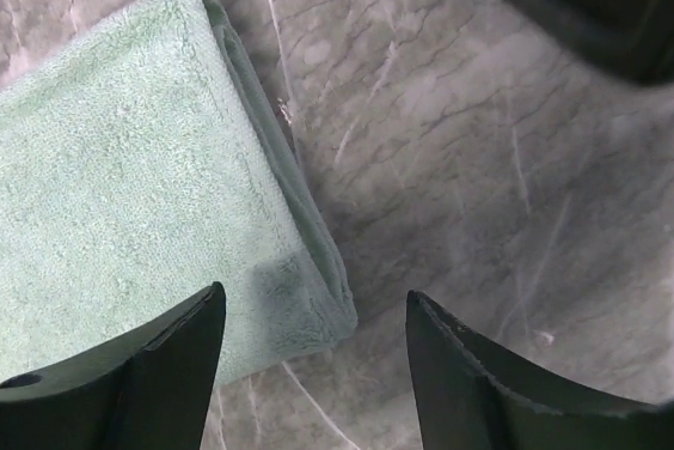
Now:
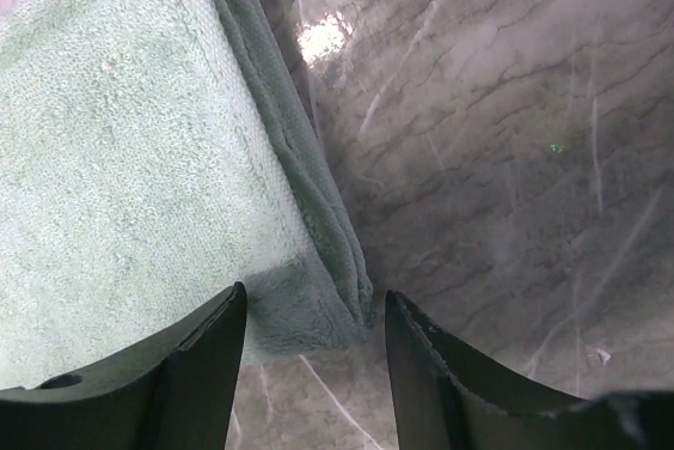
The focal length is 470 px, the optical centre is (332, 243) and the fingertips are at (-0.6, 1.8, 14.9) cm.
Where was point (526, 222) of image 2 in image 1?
[473, 226]
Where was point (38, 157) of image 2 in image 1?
[48, 193]
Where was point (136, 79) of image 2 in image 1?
[147, 121]
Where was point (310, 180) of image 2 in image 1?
[297, 199]
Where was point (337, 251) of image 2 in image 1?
[322, 260]
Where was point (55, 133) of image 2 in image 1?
[67, 170]
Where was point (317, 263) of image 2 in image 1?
[309, 264]
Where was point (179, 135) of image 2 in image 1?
[184, 167]
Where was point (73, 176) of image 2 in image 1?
[81, 209]
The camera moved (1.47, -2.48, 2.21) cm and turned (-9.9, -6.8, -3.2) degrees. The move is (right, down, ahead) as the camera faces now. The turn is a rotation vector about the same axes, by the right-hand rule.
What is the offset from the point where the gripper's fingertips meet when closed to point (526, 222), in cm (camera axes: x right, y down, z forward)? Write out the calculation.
In image 1: (473, 226)
Lens distortion: small
Corrected for the turn = (473, 226) rotated by (9.9, 6.8, 3.2) degrees = (543, 151)
Parallax in y = 151 - 222 = -71 px
Pixels from centre = 151 - 243 = -92 px
Depth = (focal length * move down - pixels from centre * move ahead) / parallax = (470 * (-2.48) - (-92) * 2.21) / (-71) = (-1165.6 - (-203.32)) / (-71) = -962.28 / (-71) = 13.6 cm
Right of the camera = (x - centre x) * depth / focal length = (526 - 332) * 13.6 / 470 = 5.6 cm
Down from the camera = (y - centre y) * depth / focal length = (222 - 243) * 13.6 / 470 = -0.6 cm
Offset = (right, down, depth) - fingertips = (5.6, -0.6, 13.6) - (-0.6, 1.8, 14.9) = (6.2, -2.4, -1.3) cm
Would the fingertips close on that exact spot? no
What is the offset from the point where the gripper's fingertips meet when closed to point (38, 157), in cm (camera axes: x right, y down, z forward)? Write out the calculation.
In image 1: (48, 193)
Lens distortion: small
Corrected for the turn = (48, 193) rotated by (9.9, 6.8, 3.2) degrees = (116, 100)
Parallax in x = 116 - 38 = 78 px
Pixels from centre = 116 - 332 = -216 px
Depth = (focal length * move right - pixels from centre * move ahead) / parallax = (470 * 1.47 - (-216) * 2.21) / 78 = (690.9 - (-477.36)) / 78 = 1168.26 / 78 = 15.0 cm
Right of the camera = (x - centre x) * depth / focal length = (38 - 332) * 15.0 / 470 = -9.4 cm
Down from the camera = (y - centre y) * depth / focal length = (157 - 243) * 15.0 / 470 = -2.7 cm
Offset = (right, down, depth) - fingertips = (-9.4, -2.7, 15.0) - (-0.6, 1.8, 14.9) = (-8.8, -4.5, 0.1) cm
Would the fingertips close on that exact spot? no
